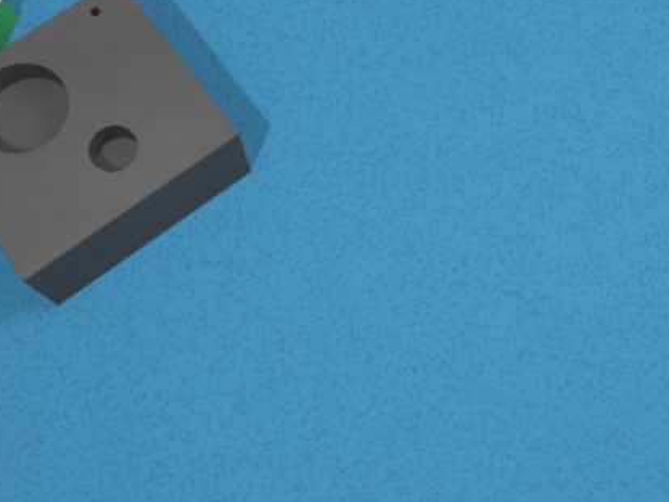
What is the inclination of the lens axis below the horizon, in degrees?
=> about 75 degrees
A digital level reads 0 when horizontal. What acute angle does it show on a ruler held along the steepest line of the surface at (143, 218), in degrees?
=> about 90 degrees
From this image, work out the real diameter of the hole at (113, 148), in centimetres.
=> about 2.6 centimeters
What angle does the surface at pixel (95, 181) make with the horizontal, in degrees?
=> about 0 degrees
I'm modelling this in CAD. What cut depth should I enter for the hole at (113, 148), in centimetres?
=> about 1.8 centimeters
